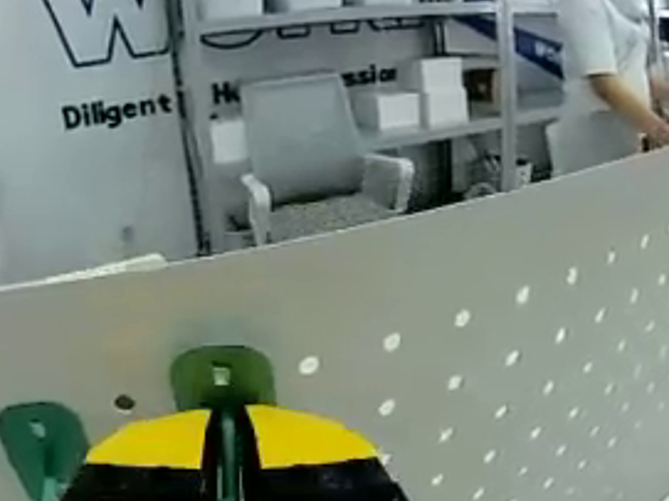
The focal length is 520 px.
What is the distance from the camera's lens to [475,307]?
6.43 inches

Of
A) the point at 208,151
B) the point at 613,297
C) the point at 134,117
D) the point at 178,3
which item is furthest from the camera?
the point at 134,117

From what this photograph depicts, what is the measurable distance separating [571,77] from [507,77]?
94.0cm

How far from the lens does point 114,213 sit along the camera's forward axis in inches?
94.73

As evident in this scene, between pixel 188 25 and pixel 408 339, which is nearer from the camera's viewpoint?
pixel 408 339

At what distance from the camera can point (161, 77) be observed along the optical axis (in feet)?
7.489

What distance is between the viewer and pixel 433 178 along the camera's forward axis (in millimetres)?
3047

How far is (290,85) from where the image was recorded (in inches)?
79.40

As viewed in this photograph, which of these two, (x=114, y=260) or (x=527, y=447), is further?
(x=114, y=260)

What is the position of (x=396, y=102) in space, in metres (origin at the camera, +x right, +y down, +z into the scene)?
(0.296, -0.661, 2.315)

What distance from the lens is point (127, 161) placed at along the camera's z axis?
7.704 feet

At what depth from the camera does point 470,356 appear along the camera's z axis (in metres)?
0.172

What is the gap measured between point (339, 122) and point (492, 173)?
1.205m

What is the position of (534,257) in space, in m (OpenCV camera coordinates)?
(0.068, 0.004, 0.167)

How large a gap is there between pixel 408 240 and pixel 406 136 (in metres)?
2.235

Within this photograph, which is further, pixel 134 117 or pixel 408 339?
pixel 134 117

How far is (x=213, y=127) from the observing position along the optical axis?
1.996 metres

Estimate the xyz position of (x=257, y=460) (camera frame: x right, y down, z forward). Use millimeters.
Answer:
(-12, 38, 87)

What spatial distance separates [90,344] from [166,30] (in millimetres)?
2456

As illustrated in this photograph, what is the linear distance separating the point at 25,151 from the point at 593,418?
8.293 ft

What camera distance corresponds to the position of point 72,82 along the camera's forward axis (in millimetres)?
2116

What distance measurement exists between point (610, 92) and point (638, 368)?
1.366 meters

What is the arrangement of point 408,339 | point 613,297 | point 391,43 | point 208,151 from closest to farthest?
1. point 408,339
2. point 613,297
3. point 208,151
4. point 391,43
